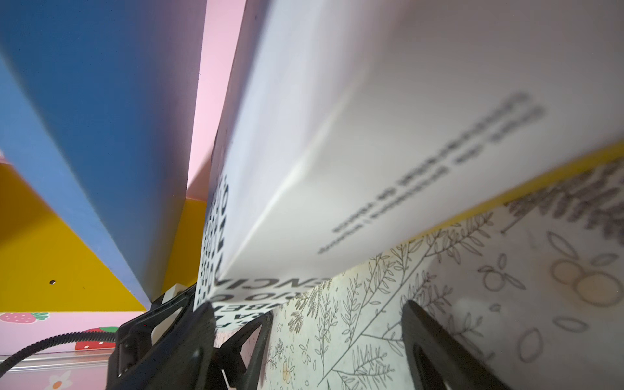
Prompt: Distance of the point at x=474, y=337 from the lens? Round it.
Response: 9cm or so.

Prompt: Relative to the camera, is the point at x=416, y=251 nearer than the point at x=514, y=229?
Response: No

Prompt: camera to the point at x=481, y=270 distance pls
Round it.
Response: Maybe 9cm.

